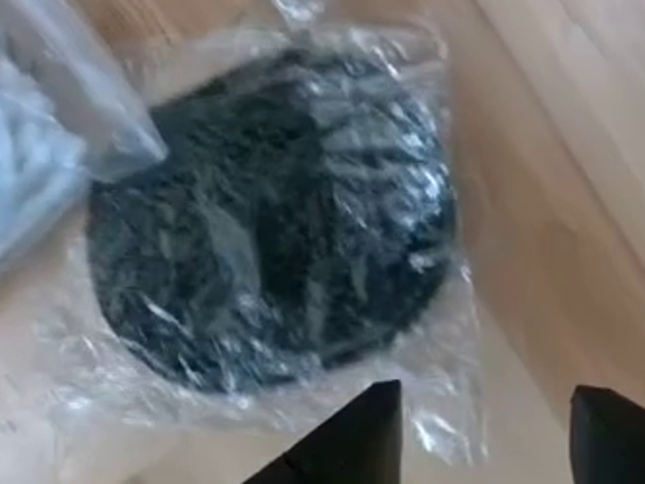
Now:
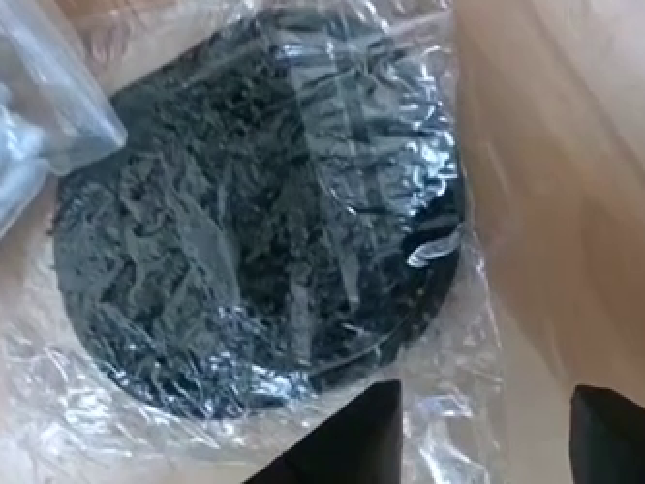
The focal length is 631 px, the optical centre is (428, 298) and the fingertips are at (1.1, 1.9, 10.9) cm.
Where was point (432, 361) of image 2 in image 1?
[425, 347]
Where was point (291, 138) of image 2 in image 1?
[311, 160]
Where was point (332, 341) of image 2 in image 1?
[341, 330]
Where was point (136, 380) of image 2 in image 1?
[163, 359]
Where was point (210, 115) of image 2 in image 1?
[239, 137]
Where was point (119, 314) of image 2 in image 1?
[152, 303]
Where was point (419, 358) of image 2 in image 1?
[414, 345]
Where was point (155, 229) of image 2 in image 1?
[188, 232]
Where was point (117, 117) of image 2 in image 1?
[158, 134]
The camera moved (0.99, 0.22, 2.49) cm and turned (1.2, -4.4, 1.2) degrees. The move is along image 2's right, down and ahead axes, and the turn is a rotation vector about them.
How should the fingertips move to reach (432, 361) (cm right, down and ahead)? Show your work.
Same point in image 1: (425, 347)
Lens distortion: small
Corrected for the turn = (425, 347) rotated by (-1.2, 4.4, -1.2) degrees = (475, 360)
Shift in x = 475 - 432 = 43 px
Pixels from centre = 475 - 428 = 47 px
Depth = (focal length × move right - pixels from centre × move ahead) / shift = (631 × 0.99 - 47 × 2.49) / 43 = (624.69 - 117.03) / 43 = 507.66 / 43 = 11.8 cm
Right of the camera = (x - centre x) × depth / focal length = (432 - 428) × 11.8 / 631 = 0.1 cm
Down from the camera = (y - centre y) × depth / focal length = (361 - 298) × 11.8 / 631 = 1.2 cm
From the fingertips = (right, down, depth) - fingertips = (0.1, 1.2, 11.8) - (1.1, 1.9, 10.9) = (-1.0, -0.7, 0.9) cm
Between the fingers? maybe
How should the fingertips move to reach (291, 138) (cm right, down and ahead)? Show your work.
Same point in image 1: (311, 160)
Lens distortion: small
Corrected for the turn = (311, 160) rotated by (-1.2, 4.4, -1.2) degrees = (358, 177)
Shift in x = 358 - 291 = 67 px
Pixels from centre = 358 - 428 = -70 px
Depth = (focal length × move right - pixels from centre × move ahead) / shift = (631 × 0.99 - (-70) × 2.49) / 67 = (624.69 - (-174.3)) / 67 = 798.99 / 67 = 11.9 cm
Right of the camera = (x - centre x) × depth / focal length = (291 - 428) × 11.9 / 631 = -2.6 cm
Down from the camera = (y - centre y) × depth / focal length = (138 - 298) × 11.9 / 631 = -3.0 cm
From the fingertips = (right, down, depth) - fingertips = (-2.6, -3.0, 11.9) - (1.1, 1.9, 10.9) = (-3.7, -4.9, 1.0) cm
Between the fingers? no
